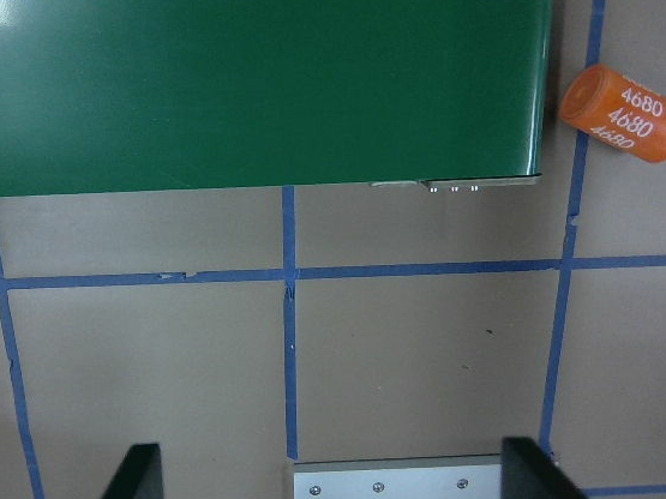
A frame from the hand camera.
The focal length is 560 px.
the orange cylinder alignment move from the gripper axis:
8.5 inches to the right; 5.4 inches up.
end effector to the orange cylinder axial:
10.2 inches.
